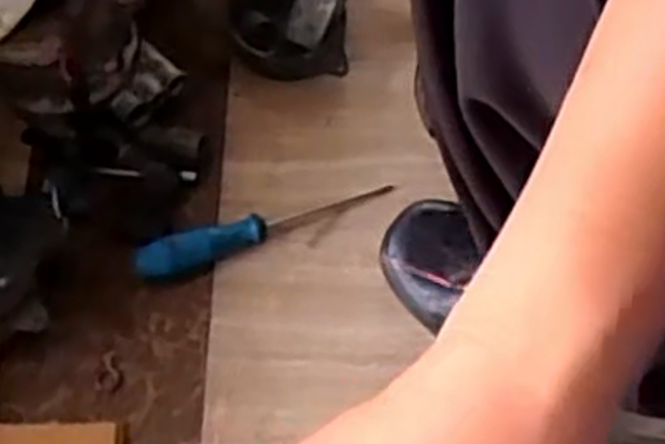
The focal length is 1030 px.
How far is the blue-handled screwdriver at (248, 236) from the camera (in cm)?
76.2
